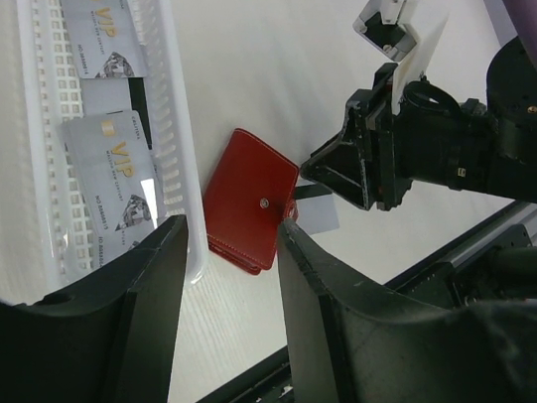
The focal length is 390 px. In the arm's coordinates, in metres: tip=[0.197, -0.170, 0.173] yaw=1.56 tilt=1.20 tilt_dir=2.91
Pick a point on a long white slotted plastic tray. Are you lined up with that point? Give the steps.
Long white slotted plastic tray: at (173, 89)
Where the gripper would land if lowered vertically: (126, 255)
Error right in the image ≈ 0.015 m
Error up in the image ≈ 0.119 m
Image right, in the arm's axes = (cos(yaw), sin(yaw)) = (cos(1.56), sin(1.56)) = (0.011, 1.000)
Image up, in the arm's axes = (-sin(yaw), cos(yaw)) = (-1.000, 0.011)
Move = error right × image right + error up × image up = 0.015 × (0.011, 1.000) + 0.119 × (-1.000, 0.011) = (-0.119, 0.016) m
Target = tip + move = (0.197, -0.170) + (-0.119, 0.016) = (0.078, -0.154) m
Length of the move = √((-0.119)² + 0.016²) = 0.120 m
Lined up (within 0.02 m)? 0.120 ≥ 0.02, so no
